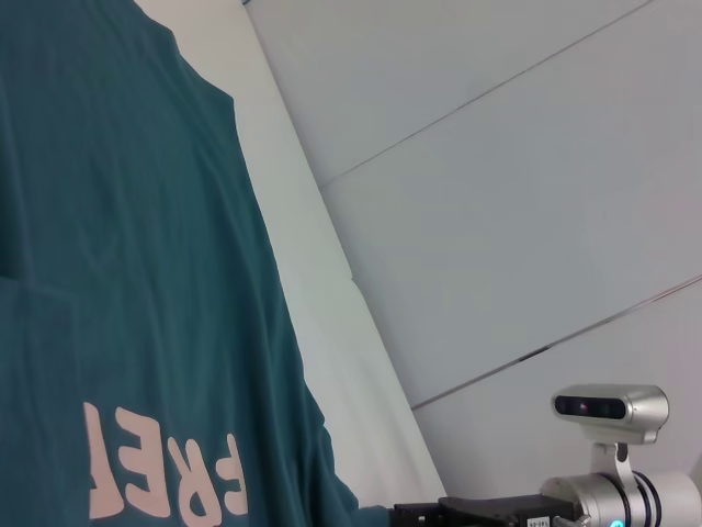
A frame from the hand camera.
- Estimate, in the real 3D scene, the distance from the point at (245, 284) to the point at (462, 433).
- 47.1 centimetres
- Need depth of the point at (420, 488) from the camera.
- 76.3 centimetres
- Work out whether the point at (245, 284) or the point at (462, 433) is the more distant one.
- The point at (462, 433)
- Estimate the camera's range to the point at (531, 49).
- 97.9 centimetres
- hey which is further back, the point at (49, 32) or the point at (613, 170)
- The point at (613, 170)
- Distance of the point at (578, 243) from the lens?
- 89.4 centimetres
